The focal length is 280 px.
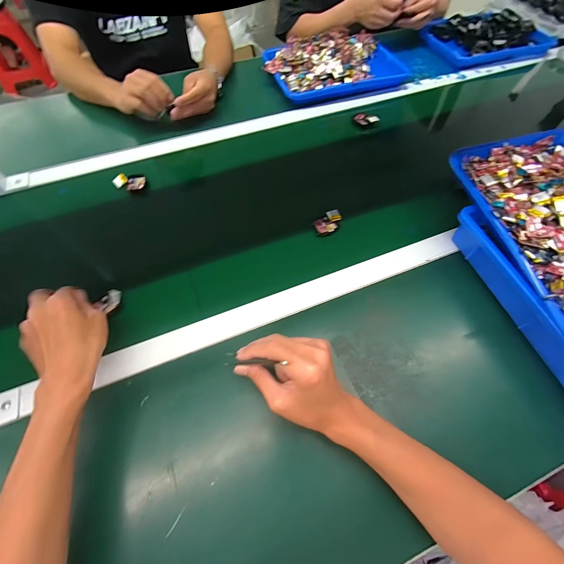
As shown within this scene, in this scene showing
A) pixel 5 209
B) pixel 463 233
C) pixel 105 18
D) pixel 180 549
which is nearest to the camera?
pixel 180 549

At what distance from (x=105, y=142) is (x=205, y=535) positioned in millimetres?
786

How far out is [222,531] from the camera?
29.5cm

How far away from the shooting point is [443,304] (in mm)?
436

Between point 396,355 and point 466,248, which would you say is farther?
point 466,248

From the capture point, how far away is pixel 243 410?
1.159ft

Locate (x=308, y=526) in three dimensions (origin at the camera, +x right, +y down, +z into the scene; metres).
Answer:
(0.029, 0.267, 0.304)

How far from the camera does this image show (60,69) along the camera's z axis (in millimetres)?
642

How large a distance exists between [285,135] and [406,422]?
1.943 ft

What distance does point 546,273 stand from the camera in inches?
14.38

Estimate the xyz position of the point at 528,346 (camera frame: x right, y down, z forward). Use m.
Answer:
(0.348, 0.091, 0.393)

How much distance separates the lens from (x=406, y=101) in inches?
77.37

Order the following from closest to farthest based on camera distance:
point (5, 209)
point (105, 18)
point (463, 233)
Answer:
point (463, 233) < point (5, 209) < point (105, 18)

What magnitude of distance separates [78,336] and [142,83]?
518mm

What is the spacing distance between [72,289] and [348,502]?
1.424 ft

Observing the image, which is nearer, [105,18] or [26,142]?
[26,142]

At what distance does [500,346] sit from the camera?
1.316 ft

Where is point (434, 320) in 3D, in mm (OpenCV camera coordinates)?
(230, 58, 421)

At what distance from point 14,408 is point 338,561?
1.386ft

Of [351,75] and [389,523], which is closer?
[389,523]

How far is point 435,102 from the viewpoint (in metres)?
1.980

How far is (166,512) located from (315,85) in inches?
32.94

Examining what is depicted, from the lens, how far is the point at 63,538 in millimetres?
253
